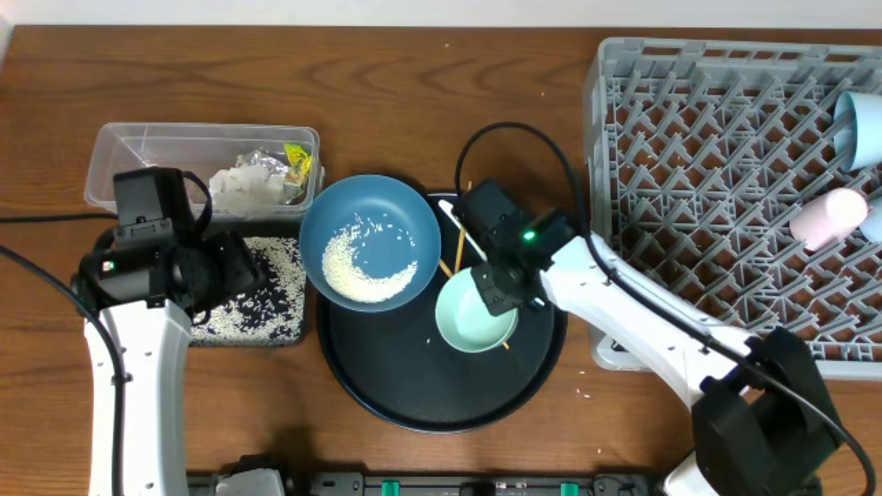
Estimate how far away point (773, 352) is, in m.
0.44
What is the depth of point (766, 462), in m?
0.43
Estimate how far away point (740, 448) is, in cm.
42.3
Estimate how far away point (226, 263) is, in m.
0.67
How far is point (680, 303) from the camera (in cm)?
49.1
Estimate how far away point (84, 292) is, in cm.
47.2
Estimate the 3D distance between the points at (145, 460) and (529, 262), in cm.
33.7
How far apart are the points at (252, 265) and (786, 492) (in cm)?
53.5
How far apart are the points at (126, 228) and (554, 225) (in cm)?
37.8
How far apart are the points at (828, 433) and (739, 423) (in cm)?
9.2
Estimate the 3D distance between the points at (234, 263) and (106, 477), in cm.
29.2
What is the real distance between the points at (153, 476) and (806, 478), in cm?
45.3
